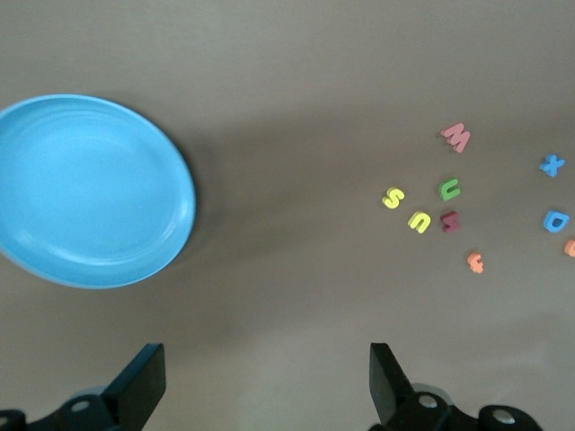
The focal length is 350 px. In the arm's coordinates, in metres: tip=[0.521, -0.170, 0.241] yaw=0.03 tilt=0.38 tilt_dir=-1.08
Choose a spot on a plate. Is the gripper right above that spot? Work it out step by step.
Plate: at (91, 189)
Going straight down, the gripper lands at: (240, 186)
Error right in the image ≈ -0.150 m
Error up in the image ≈ 0.012 m
Image right, in the arm's axes = (cos(yaw), sin(yaw)) = (cos(0.03), sin(0.03)) = (1.000, 0.030)
Image up, in the arm's axes = (-sin(yaw), cos(yaw)) = (-0.030, 1.000)
Move = error right * image right + error up * image up = -0.150 * (1.000, 0.030) + 0.012 * (-0.030, 1.000) = (-0.150, 0.008) m
Goal = tip + move = (0.521, -0.170) + (-0.150, 0.008) = (0.371, -0.162) m
Distance to move = sqrt((-0.150)^2 + 0.008^2) = 0.150 m
Lined up (within 0.02 m)? 0.150 >= 0.02, so no
